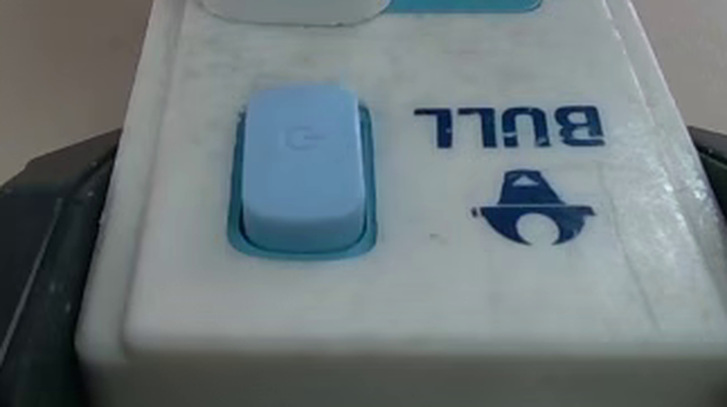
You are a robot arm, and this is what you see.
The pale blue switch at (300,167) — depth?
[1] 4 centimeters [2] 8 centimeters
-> 2
